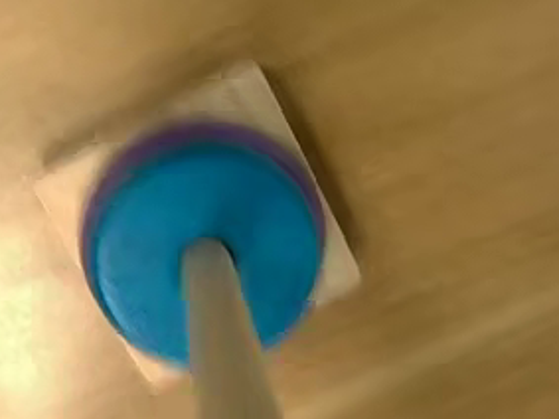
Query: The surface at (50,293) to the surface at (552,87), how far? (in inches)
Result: around 7.6 inches
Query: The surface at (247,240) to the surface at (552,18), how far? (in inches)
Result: around 5.6 inches
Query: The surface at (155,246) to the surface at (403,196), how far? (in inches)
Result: around 4.3 inches
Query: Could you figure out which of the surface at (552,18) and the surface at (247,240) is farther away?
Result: the surface at (552,18)
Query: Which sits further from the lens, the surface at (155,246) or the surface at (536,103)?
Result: the surface at (536,103)
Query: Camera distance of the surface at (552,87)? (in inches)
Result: around 11.2 inches
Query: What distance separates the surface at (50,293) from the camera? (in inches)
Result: around 10.7 inches
